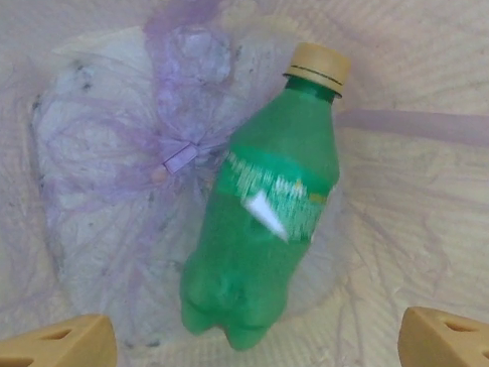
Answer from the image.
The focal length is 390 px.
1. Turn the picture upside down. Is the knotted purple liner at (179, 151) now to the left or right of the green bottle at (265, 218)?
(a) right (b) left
(a) right
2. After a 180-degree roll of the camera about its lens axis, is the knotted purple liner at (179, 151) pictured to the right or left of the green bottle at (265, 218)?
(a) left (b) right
(b) right
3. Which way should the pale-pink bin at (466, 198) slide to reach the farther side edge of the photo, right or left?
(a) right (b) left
(b) left
